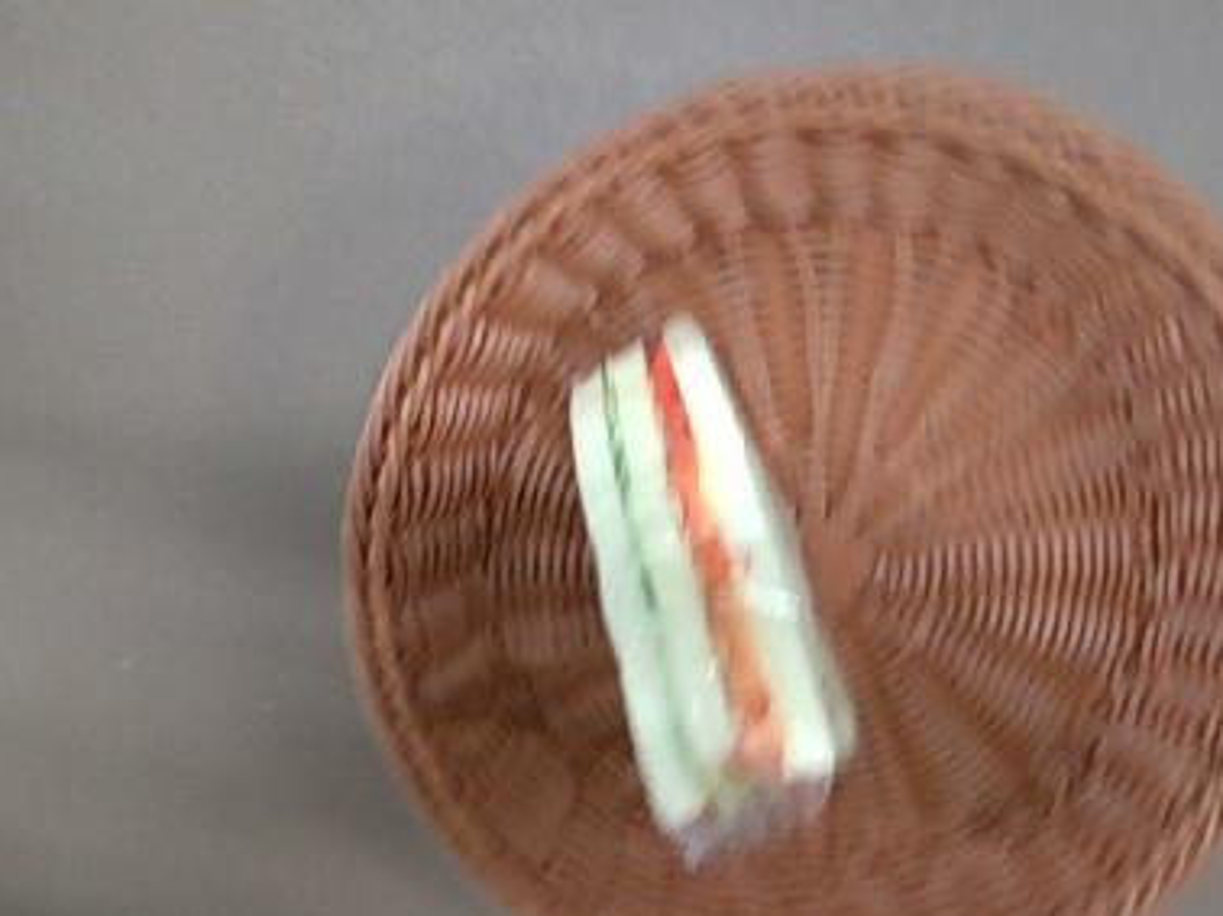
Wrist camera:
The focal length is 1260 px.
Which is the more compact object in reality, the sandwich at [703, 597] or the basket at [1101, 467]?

The sandwich

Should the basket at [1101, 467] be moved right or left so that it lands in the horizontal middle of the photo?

Left

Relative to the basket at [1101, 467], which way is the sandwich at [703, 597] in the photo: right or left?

Left

